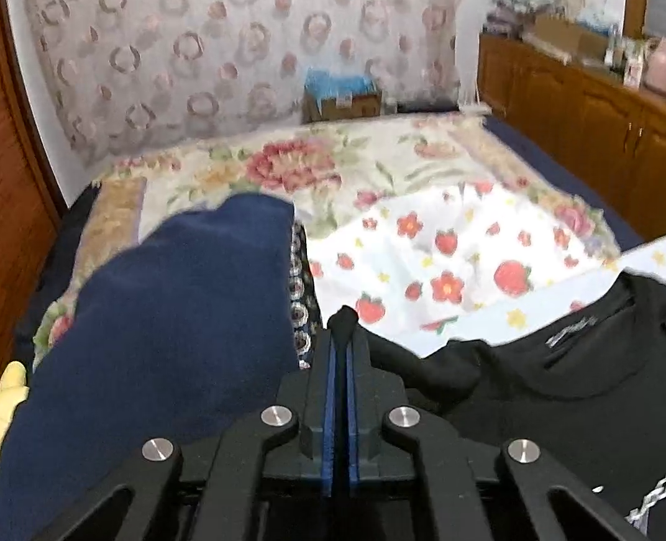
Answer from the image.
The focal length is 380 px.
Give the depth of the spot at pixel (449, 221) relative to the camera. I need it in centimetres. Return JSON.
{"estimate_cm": 70.2}
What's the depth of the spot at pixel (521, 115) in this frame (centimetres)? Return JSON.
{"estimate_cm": 165.9}
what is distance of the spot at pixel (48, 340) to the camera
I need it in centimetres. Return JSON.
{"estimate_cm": 51.5}
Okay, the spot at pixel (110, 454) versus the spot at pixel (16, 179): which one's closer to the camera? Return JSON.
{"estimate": "spot at pixel (110, 454)"}
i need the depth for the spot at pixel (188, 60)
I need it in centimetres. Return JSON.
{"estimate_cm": 148.7}
